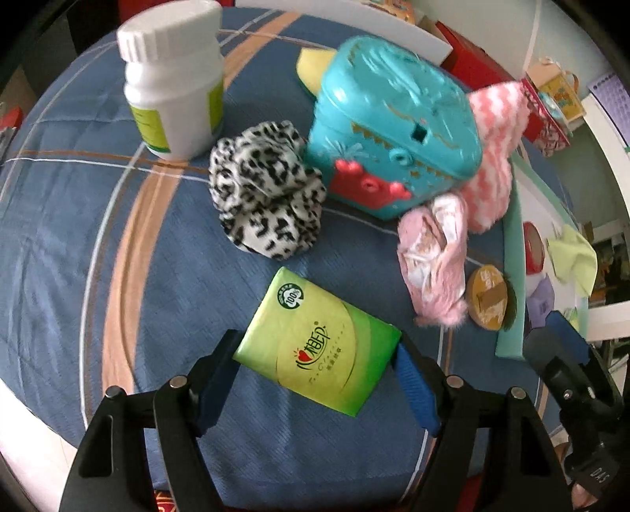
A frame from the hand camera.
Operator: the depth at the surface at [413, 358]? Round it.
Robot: 9 cm
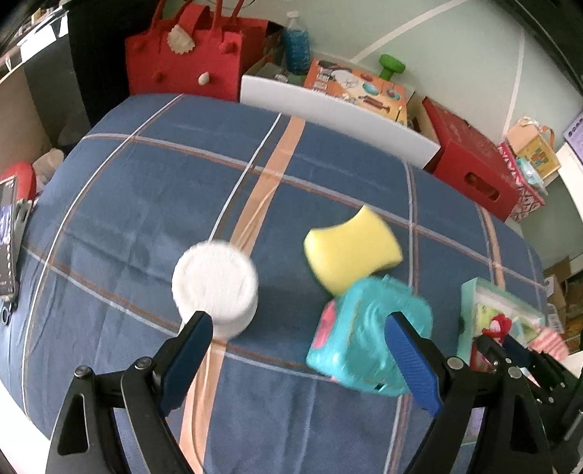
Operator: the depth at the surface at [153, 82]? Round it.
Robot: 38 cm
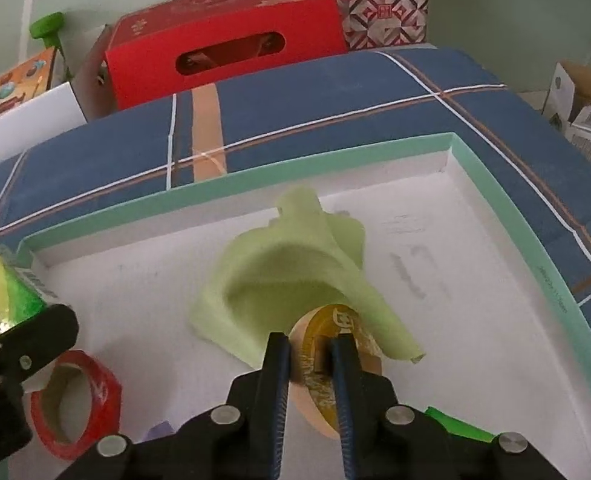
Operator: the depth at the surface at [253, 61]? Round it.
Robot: 46 cm
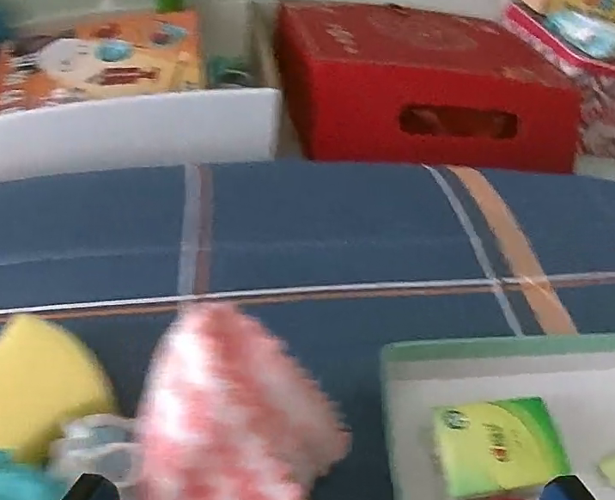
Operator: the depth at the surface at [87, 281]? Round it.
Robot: 31 cm
